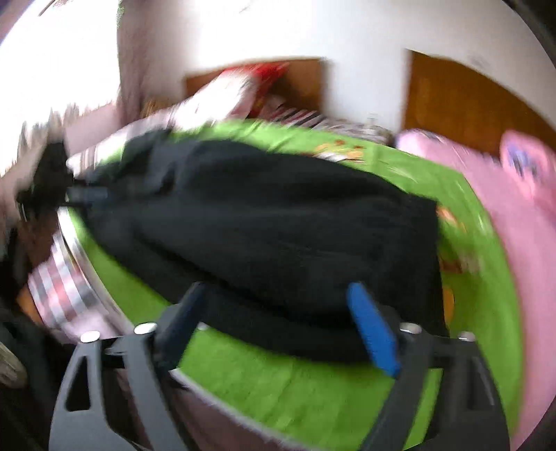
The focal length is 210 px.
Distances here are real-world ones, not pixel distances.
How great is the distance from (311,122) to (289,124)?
180mm

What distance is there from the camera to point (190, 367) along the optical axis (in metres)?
0.122

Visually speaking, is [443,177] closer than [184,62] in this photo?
Yes

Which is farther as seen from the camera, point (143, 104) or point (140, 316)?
point (143, 104)

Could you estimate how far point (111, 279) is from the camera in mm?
188

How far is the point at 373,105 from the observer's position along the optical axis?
127.2 centimetres

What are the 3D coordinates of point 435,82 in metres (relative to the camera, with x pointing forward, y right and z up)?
(0.831, 0.990, 0.934)

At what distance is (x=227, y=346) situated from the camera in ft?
0.454

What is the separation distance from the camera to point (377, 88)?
3.859 feet

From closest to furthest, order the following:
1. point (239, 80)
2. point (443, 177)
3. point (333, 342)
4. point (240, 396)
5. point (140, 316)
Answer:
point (240, 396), point (333, 342), point (140, 316), point (443, 177), point (239, 80)

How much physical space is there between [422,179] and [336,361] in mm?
393

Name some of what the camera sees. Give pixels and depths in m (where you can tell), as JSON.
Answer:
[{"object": "pants", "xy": [278, 222]}, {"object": "checked cloth", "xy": [58, 291]}, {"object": "green cloth", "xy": [285, 392], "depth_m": 0.112}]

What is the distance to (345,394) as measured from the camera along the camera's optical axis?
0.353 ft

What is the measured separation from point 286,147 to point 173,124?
133.8cm

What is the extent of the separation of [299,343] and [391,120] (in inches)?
65.50

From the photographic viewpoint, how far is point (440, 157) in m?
0.719

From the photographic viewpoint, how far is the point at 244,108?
1.180 m

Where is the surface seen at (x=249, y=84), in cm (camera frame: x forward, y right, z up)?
(118.8, -19.6, 97.9)
